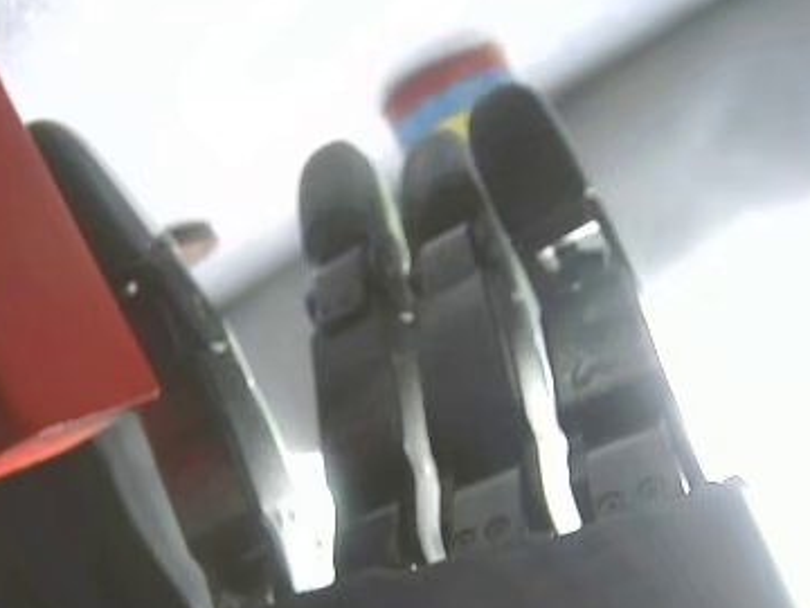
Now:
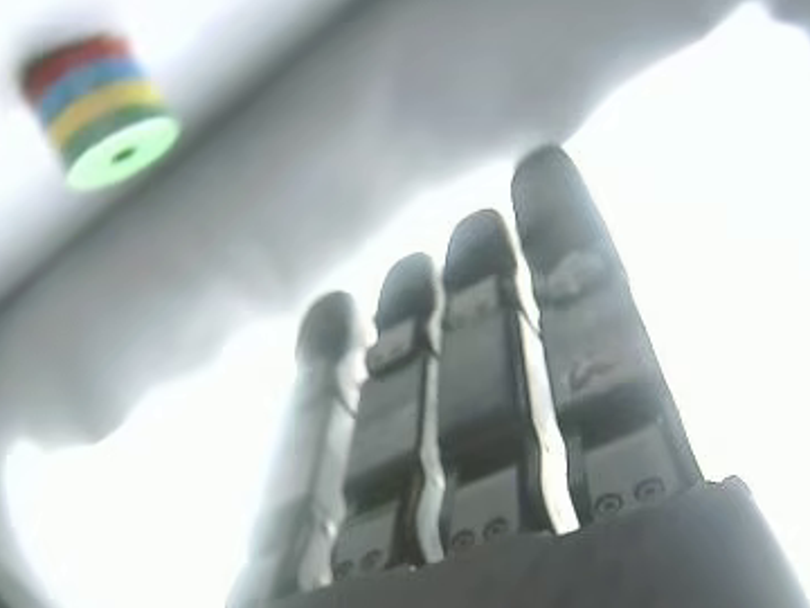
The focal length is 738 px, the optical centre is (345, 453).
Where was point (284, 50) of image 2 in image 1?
[606, 59]
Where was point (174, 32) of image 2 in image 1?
[541, 40]
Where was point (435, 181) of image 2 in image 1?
[772, 211]
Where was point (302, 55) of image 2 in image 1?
[622, 65]
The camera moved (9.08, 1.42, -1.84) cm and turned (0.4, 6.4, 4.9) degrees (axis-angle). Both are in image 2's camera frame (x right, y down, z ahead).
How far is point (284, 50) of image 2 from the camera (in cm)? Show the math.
Match in image 1: (606, 59)
Lens distortion: small
With the camera's turn undone = (606, 59) rotated by (-0.4, -6.4, -4.9) degrees = (483, 60)
Parallax in x = 483 − 284 = 199 px
Pixels from centre = 483 − 345 = 138 px
Depth = (focal length × move right − pixels from centre × move ahead) ÷ parallax = (738 × 9.08 − 138 × (-1.84)) ÷ 199 = (6701.04 − (-253.92)) ÷ 199 = 6954.96 ÷ 199 = 34.9 cm
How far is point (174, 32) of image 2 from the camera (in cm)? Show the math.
Match in image 1: (541, 40)
Lens distortion: small
With the camera's turn undone = (541, 40) rotated by (-0.4, -6.4, -4.9) degrees = (420, 44)
Parallax in x = 420 − 174 = 246 px
Pixels from centre = 420 − 345 = 75 px
Depth = (focal length × move right − pixels from centre × move ahead) ÷ parallax = (738 × 9.08 − 75 × (-1.84)) ÷ 246 = (6701.04 − (-138)) ÷ 246 = 6839.04 ÷ 246 = 27.8 cm
